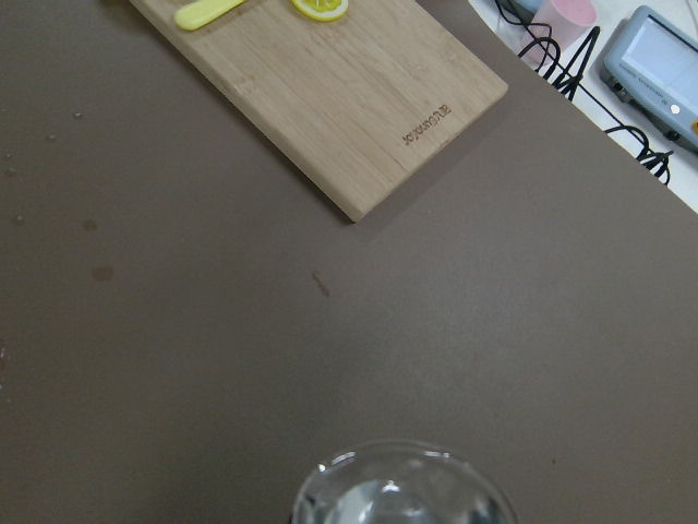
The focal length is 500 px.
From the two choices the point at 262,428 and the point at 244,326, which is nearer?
the point at 262,428

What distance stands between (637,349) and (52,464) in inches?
17.08

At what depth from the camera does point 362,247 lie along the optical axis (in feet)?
1.284

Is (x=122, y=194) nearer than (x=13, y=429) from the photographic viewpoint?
No

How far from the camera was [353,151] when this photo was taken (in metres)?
0.403

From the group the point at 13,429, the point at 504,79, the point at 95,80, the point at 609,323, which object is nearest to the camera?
the point at 13,429

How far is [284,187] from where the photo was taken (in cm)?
39.4

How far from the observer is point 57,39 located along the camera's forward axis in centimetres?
39.0

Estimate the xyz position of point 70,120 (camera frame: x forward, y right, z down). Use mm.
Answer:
(368, -204, -102)

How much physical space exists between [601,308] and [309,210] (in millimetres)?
260

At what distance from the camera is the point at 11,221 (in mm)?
331

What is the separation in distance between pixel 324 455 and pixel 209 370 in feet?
0.304

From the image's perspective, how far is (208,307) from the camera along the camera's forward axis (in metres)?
0.343

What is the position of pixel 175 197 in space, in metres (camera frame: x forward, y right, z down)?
(0.367, -0.127, -0.046)

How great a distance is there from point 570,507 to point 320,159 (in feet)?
1.025

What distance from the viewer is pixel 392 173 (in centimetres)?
40.6

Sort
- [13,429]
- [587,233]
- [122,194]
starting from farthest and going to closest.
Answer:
[587,233], [122,194], [13,429]

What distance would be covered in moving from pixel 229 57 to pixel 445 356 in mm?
291

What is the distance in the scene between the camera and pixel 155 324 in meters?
0.330

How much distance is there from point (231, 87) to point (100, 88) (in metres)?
0.097

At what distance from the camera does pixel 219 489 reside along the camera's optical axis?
30.4 centimetres

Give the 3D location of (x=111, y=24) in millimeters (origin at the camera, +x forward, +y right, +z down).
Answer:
(408, -194, -191)
